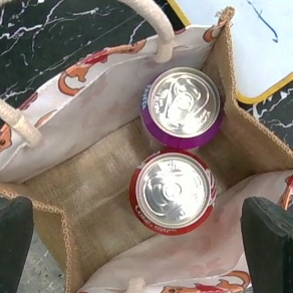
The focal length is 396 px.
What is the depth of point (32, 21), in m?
0.411
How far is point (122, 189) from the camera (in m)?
0.392
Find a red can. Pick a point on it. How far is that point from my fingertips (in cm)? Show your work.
Where the fingertips would meet: at (137, 203), depth ≈ 14.9 cm
Red can: at (173, 191), depth ≈ 28.3 cm
Ahead = object depth − fingertip depth = 28.3 − 14.9 = 13.4 cm
Right of the fingertips ≈ 1.8 cm
Down from the fingertips ≈ 0.6 cm
Total distance = √(ahead² + right² + down²) = √(13.4² + 1.8² + 0.6²) = 13.5 cm
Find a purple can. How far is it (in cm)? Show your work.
Location: (181, 105)
Opposite edges: (154, 80), (212, 138)
Size in the image = √((212 − 154)² + (138 − 80)²) = 82 px
Physical size ≈ 6.2 cm
Distance = focal length × physical size / size in the image = 396 × 6.2 / 82 = 29.9 cm
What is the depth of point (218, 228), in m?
0.346
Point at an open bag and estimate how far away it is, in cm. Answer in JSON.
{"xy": [88, 206], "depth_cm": 38.6}
